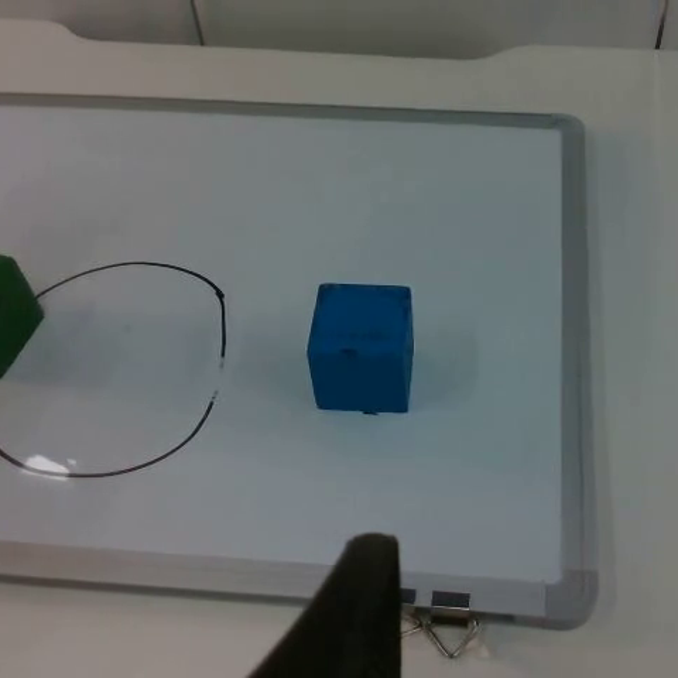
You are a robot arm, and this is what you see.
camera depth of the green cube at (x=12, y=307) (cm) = 47.5
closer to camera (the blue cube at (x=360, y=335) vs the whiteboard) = blue cube
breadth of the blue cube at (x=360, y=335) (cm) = 5.3
